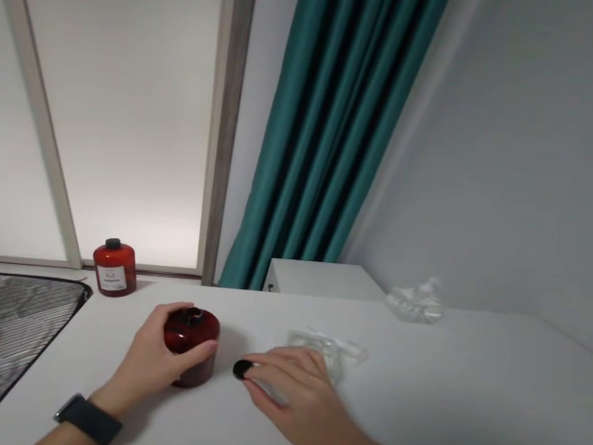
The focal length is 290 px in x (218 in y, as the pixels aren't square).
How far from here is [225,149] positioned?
1.18m

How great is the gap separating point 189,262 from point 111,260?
4.124ft

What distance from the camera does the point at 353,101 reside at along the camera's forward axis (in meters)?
1.05

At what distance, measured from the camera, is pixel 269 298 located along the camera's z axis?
0.85m

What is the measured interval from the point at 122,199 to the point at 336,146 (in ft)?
3.50

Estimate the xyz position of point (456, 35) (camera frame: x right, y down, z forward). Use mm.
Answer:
(504, -827, 1180)

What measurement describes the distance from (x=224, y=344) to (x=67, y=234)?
160.9 cm

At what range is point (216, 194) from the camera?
1.30 meters

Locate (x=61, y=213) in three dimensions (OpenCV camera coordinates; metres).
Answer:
(-1.300, -0.075, 1.334)

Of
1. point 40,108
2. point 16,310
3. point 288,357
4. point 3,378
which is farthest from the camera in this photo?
point 40,108

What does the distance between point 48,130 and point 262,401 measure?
5.165ft

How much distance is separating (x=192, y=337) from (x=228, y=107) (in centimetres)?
110.7

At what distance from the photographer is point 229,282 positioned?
1.50m

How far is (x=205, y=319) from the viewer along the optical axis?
0.34m

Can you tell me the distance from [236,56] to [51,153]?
1017 millimetres

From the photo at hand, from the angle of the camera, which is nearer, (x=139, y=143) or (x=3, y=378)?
(x=3, y=378)

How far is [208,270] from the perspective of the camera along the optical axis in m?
1.55

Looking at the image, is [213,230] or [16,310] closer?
[16,310]

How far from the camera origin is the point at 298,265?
4.294ft

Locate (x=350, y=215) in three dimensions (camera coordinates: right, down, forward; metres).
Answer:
(0.217, -0.037, 1.334)

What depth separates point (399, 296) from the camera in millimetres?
666

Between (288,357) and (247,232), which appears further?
(247,232)

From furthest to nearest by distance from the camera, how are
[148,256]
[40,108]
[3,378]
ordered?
[148,256] → [40,108] → [3,378]
